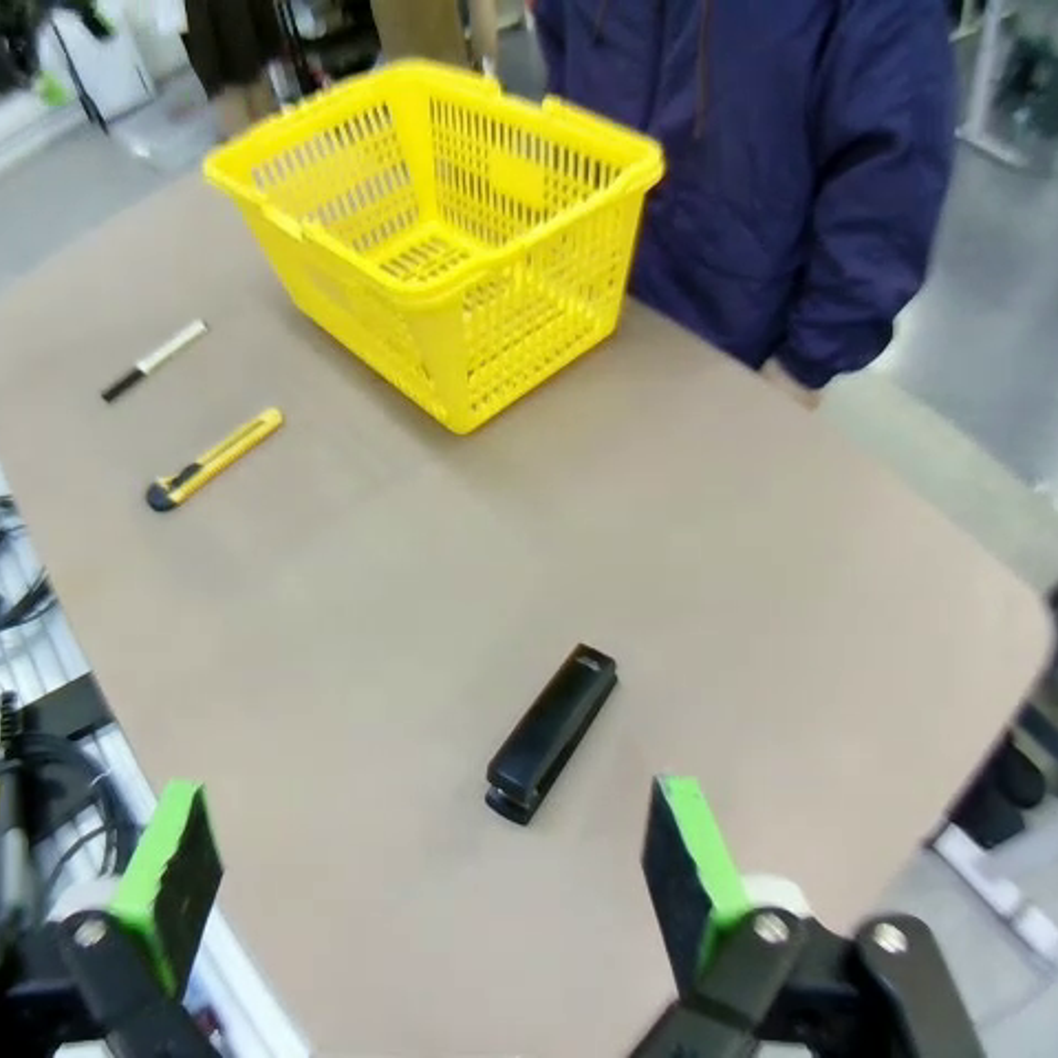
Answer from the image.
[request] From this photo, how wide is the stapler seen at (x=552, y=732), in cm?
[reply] 3.7 cm
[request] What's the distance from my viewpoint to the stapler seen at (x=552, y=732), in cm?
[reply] 47.1 cm
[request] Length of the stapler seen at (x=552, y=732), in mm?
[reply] 120 mm
